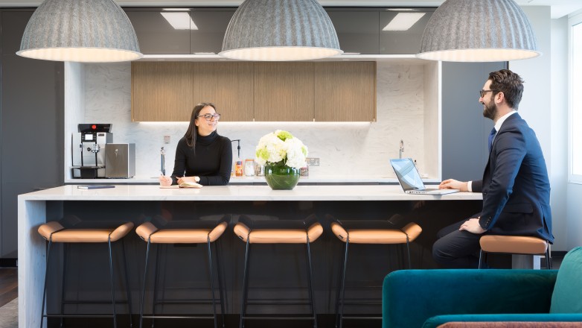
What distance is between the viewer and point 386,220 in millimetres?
3529

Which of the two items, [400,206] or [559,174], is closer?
[400,206]

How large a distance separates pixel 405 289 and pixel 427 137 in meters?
4.07

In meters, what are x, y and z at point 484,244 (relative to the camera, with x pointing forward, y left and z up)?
(3.01, -1.01, -0.42)

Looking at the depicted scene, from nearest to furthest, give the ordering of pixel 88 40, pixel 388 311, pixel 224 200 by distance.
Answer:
1. pixel 388 311
2. pixel 88 40
3. pixel 224 200

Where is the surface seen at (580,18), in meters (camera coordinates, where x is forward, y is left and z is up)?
(5.80, -2.93, 1.47)

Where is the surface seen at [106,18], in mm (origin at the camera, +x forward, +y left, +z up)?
(2961, 952, 752)

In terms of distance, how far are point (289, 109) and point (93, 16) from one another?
314 cm

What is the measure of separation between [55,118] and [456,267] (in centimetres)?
415

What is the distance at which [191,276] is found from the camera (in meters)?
3.55

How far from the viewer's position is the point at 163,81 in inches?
231

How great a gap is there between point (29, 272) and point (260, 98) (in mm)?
3093

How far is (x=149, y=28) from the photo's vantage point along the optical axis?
5.58 meters

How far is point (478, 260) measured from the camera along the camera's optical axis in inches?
128

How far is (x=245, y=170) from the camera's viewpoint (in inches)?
238

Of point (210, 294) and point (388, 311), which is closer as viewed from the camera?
point (388, 311)

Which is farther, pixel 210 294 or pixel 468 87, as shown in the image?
pixel 468 87

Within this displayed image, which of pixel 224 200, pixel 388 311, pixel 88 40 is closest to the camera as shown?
pixel 388 311

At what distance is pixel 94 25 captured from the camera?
2920 mm

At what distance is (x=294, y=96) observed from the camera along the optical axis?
232 inches

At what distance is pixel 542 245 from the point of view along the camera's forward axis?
2939 millimetres

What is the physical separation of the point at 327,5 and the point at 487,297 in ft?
13.1

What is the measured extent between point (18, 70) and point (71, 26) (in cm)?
311
